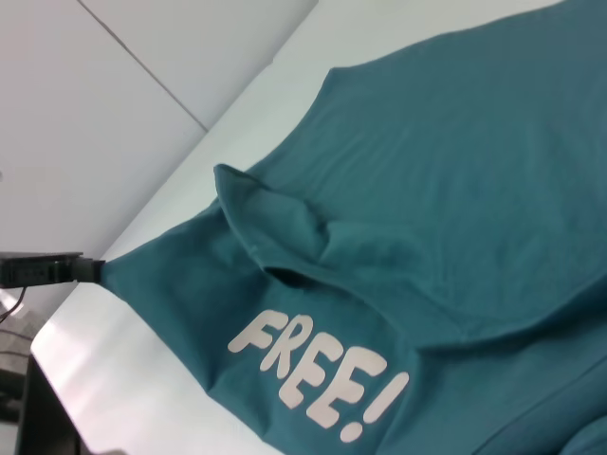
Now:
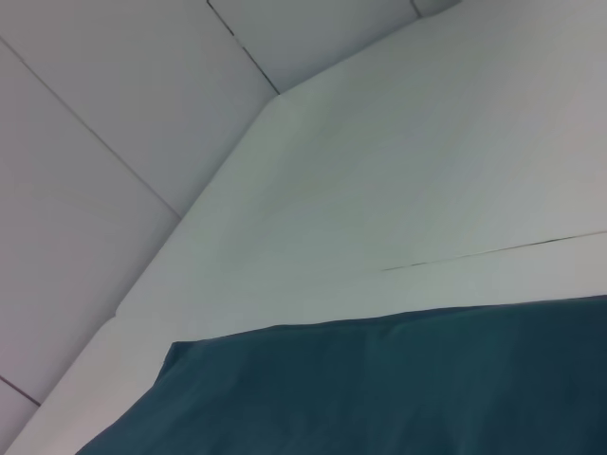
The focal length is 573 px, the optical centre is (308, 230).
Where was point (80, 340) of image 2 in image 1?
[241, 81]
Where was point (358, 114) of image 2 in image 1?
out of view
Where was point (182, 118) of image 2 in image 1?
out of view
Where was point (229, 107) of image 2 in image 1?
out of view
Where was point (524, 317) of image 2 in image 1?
out of view
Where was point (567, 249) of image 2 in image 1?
out of view
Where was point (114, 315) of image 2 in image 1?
[270, 63]
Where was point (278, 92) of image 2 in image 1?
out of view
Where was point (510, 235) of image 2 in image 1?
out of view
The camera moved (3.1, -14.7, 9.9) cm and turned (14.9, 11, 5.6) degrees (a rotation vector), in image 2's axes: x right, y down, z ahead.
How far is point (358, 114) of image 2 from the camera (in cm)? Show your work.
Same point in image 1: out of view, so can't triangulate
Estimated depth ≈ 84.3 cm
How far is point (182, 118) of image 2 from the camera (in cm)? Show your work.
Same point in image 1: out of view, so can't triangulate
Estimated depth ≈ 108.3 cm
